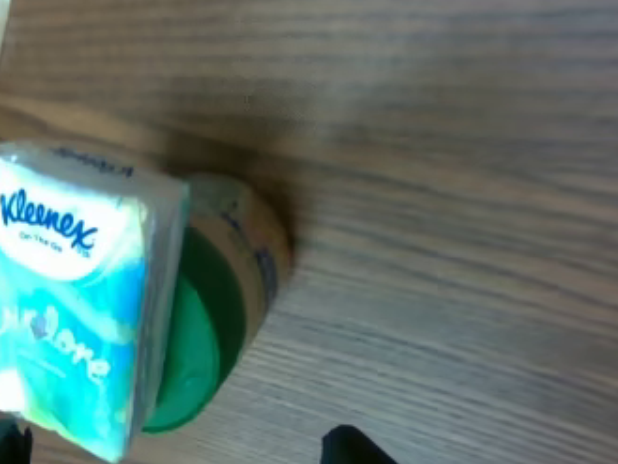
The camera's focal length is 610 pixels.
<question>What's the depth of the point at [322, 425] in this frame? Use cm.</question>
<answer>26.6 centimeters.</answer>
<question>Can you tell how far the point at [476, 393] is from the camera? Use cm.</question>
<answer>24.6 centimeters.</answer>
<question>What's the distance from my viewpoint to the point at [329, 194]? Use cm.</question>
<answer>23.4 centimeters.</answer>
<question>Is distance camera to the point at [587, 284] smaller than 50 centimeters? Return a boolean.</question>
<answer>True</answer>
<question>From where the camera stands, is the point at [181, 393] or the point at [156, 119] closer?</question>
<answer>The point at [181, 393].</answer>
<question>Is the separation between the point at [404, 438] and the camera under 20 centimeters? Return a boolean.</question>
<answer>False</answer>
